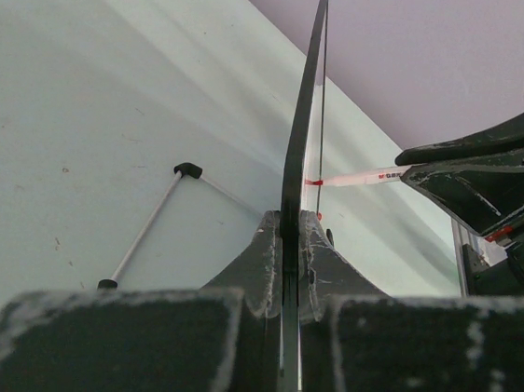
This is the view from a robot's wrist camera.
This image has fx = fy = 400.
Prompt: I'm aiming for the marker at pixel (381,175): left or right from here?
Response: right

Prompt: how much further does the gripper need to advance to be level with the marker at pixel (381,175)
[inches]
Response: 3.7

